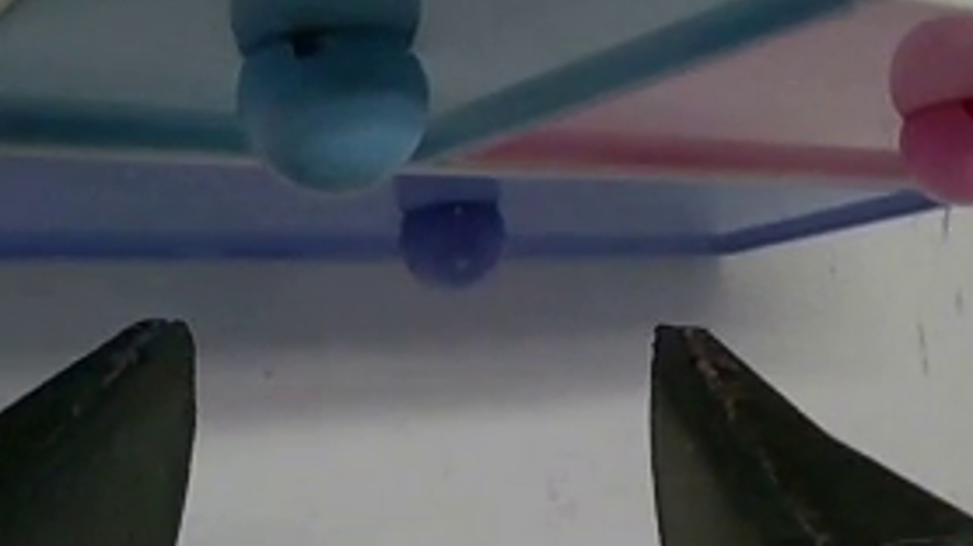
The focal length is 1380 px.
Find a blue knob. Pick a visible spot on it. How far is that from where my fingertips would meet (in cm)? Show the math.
Where the fingertips would meet: at (414, 357), depth ≈ 14.9 cm
Blue knob: at (446, 239), depth ≈ 24.2 cm
Ahead = object depth - fingertip depth = 24.2 - 14.9 = 9.3 cm
Right of the fingertips ≈ 0.2 cm
Down from the fingertips ≈ -1.0 cm
Distance = √(ahead² + right² + down²) = √(9.3² + 0.2² + (-1.0)²) = 9.4 cm
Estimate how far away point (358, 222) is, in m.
0.25
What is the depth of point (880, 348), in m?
0.38
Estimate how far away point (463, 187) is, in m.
0.23
